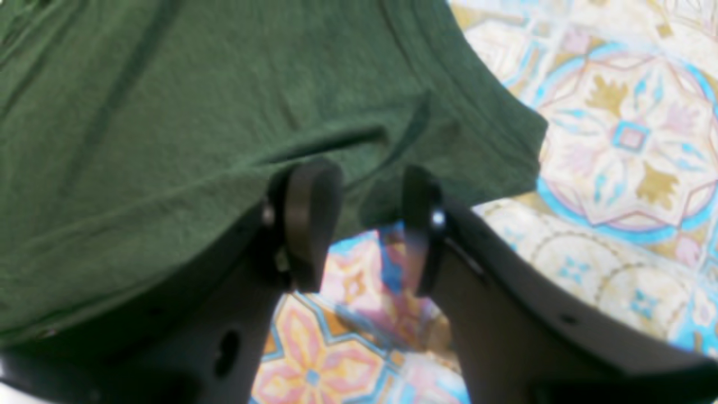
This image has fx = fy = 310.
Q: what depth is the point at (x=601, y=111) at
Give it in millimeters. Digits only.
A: 142
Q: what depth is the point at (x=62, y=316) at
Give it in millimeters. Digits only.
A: 213
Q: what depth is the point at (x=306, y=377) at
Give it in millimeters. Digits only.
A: 171
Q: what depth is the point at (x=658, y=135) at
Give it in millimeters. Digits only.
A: 135
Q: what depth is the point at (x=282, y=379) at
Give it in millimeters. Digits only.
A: 175
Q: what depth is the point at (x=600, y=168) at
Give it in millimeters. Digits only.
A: 140
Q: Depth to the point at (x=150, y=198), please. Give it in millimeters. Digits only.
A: 220
